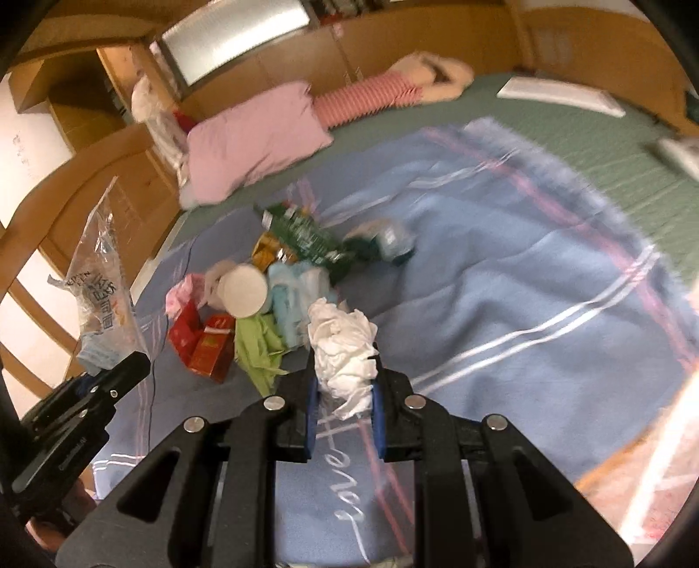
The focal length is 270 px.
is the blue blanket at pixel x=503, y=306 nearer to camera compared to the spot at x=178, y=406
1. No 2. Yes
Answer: 2. Yes
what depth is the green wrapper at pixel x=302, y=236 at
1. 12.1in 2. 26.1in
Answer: 1. 12.1in
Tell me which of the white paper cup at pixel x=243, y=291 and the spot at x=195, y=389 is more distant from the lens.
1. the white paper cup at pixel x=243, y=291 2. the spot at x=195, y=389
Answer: 2. the spot at x=195, y=389
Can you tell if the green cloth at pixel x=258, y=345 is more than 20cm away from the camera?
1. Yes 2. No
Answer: 1. Yes
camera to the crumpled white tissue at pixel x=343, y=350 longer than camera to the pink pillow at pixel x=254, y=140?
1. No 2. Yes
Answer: 1. No
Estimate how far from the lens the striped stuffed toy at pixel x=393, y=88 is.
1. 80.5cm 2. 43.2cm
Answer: 1. 80.5cm
